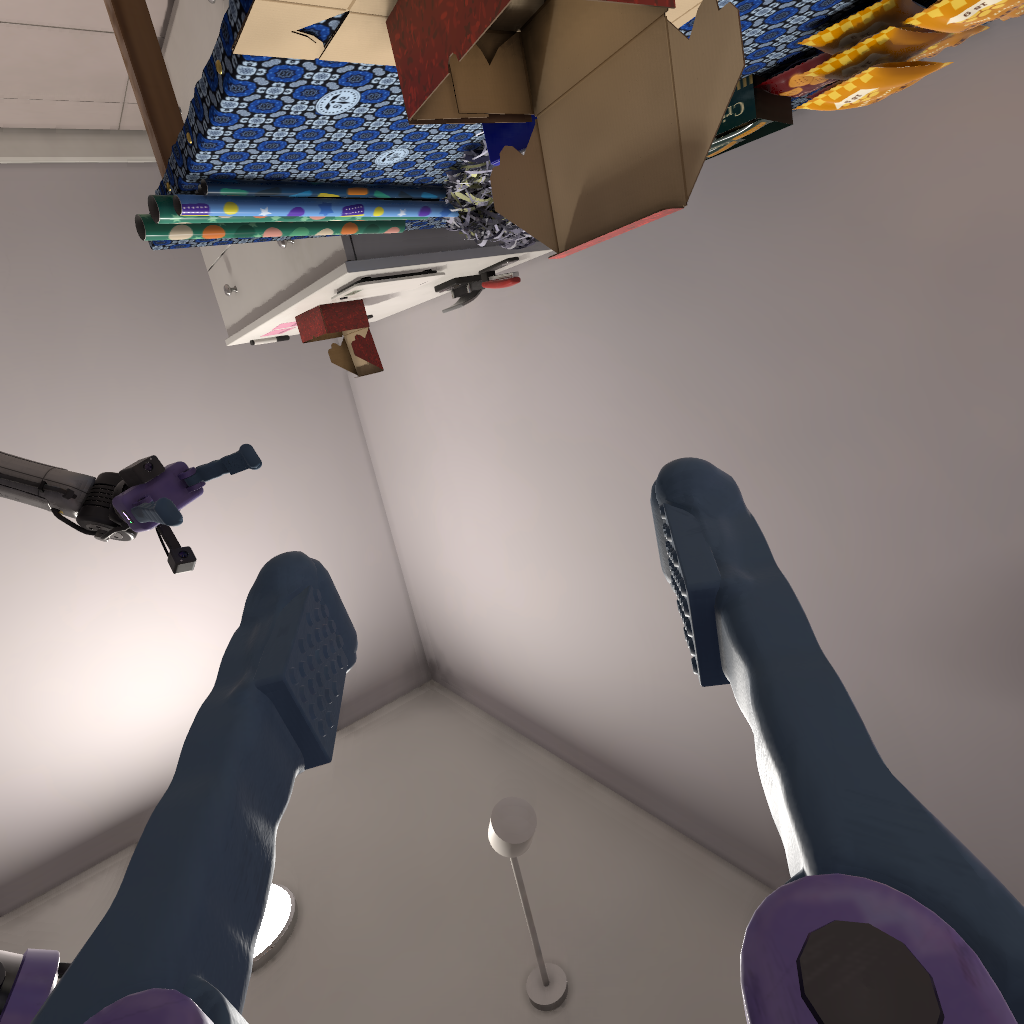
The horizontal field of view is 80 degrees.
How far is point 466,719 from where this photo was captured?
2.682 meters

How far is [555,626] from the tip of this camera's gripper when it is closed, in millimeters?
1940

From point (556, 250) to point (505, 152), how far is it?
103mm

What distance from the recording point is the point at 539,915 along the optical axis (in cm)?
169.1

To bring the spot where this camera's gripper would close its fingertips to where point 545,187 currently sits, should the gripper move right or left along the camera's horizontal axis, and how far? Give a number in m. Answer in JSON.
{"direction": "right", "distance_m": 0.034}

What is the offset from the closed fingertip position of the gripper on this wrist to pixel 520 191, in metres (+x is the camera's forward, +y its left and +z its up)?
(0.436, -0.012, 0.311)

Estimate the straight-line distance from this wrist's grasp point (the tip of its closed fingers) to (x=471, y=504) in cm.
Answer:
208.1

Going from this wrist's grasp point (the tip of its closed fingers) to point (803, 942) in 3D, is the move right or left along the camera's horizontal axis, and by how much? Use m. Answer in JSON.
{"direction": "right", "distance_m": 0.027}

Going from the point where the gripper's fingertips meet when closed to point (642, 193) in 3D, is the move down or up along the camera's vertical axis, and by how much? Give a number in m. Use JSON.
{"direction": "up", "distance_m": 0.254}

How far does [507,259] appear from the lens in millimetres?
1444

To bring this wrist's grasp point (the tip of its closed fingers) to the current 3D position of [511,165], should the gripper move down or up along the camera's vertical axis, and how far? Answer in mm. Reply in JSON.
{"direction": "up", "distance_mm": 334}

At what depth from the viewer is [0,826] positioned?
82.91 inches

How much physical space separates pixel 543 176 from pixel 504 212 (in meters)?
0.053

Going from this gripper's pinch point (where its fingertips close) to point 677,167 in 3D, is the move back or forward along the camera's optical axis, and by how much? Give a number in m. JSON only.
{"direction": "forward", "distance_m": 0.296}

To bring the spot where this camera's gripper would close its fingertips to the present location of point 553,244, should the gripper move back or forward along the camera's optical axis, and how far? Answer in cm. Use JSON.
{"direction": "forward", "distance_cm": 43.2}

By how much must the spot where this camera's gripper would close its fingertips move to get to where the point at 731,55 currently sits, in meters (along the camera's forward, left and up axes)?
(0.231, -0.135, 0.286)

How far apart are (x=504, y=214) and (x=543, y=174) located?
0.180 ft

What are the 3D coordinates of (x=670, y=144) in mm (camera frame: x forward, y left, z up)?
(431, -112, 259)

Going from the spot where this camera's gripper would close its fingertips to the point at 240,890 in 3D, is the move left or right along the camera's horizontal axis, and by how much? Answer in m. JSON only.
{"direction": "left", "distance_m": 0.032}

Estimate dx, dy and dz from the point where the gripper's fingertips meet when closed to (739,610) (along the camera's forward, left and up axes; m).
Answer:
(-0.046, -0.037, -0.002)
